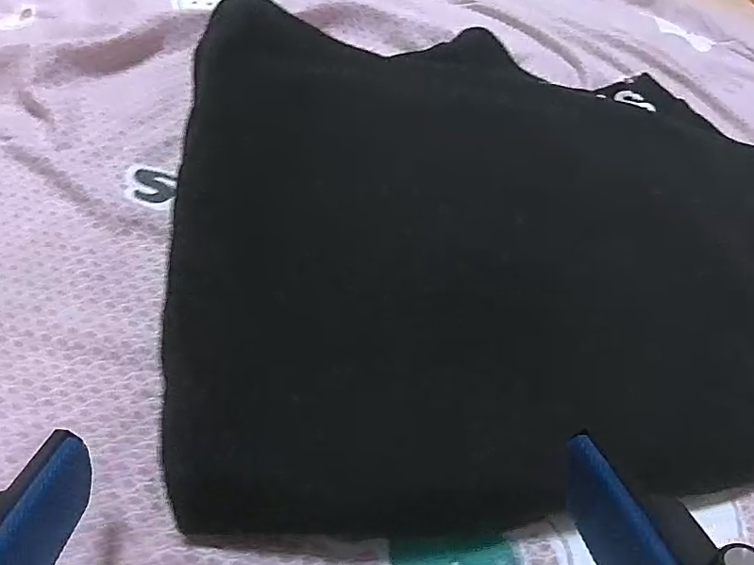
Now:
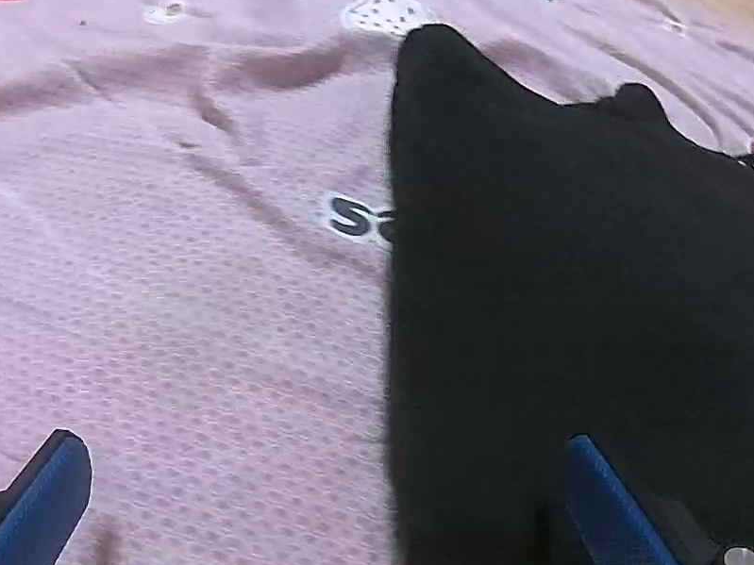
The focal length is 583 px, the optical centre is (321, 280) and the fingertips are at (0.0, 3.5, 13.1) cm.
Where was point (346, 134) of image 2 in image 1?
[159, 109]
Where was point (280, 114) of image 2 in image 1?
[96, 98]
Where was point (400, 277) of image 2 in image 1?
[180, 237]
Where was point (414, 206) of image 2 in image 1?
[202, 168]
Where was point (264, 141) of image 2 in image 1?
[78, 125]
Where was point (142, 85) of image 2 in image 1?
out of view
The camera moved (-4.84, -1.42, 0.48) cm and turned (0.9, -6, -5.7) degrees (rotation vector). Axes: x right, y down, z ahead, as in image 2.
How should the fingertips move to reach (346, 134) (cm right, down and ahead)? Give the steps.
Same point in image 1: (159, 109)
Lens distortion: too large to triangulate
Depth ≈ 24.4 cm
Right of the camera = (x − centre x) × depth ÷ focal length = (346 − 321) × 24.4 ÷ 583 = 1.0 cm
Down from the camera = (y − centre y) × depth ÷ focal length = (134 − 280) × 24.4 ÷ 583 = -6.1 cm
From the fingertips = (right, down, depth) − fingertips = (1.0, -6.1, 24.4) − (0.0, 3.5, 13.1) = (1.0, -9.6, 11.3) cm
Would closing now pinch that exact spot? no
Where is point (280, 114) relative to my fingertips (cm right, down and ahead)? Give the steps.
Same point in image 1: (96, 98)
Lens distortion: too large to triangulate
Depth ≈ 24.1 cm
Right of the camera ≈ -1.8 cm
Down from the camera ≈ -7.0 cm
From the fingertips = (right, down, depth) − fingertips = (-1.8, -7.0, 24.1) − (0.0, 3.5, 13.1) = (-1.8, -10.5, 11.0) cm
Would closing now pinch that exact spot? no
